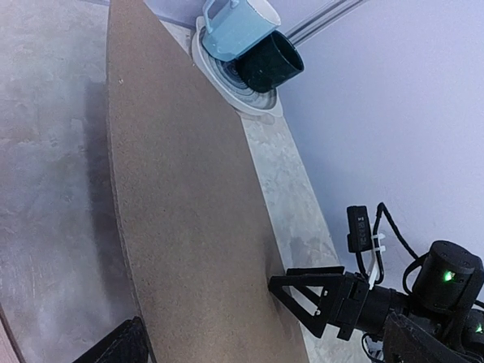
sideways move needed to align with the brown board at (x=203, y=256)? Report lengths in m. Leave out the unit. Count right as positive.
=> -0.037
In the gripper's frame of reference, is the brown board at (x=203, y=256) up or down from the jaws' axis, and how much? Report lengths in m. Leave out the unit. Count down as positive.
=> 0.026
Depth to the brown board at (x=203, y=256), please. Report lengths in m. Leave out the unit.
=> 0.178
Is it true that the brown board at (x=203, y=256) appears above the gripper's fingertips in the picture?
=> yes
